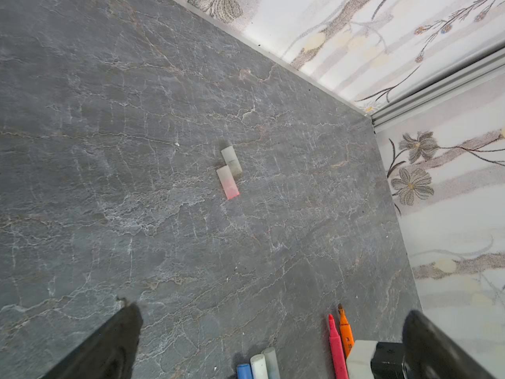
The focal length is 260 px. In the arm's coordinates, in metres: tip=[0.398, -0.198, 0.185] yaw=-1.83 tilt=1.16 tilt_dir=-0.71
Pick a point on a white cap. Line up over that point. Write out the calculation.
White cap: pixel (258, 361)
Spot straight below the gripper: (111, 323)
Gap right in the picture ≈ 0.141 m
Gap up in the picture ≈ -0.030 m
Picture right, in the arm's axes = (cos(yaw), sin(yaw)) = (cos(-1.83), sin(-1.83)) = (-0.256, -0.967)
Picture up, in the arm's axes = (-sin(yaw), cos(yaw)) = (0.967, -0.256)
Move = gap right × picture right + gap up × picture up = 0.141 × (-0.256, -0.967) + (-0.030) × (0.967, -0.256) = (-0.065, -0.129) m
Target = tip + move = (0.398, -0.198) + (-0.065, -0.129) = (0.333, -0.327) m
Distance to move = √((-0.065)² + (-0.129)²) = 0.144 m
Already lined up (within 0.02 m)? 0.144 ≥ 0.02, so no
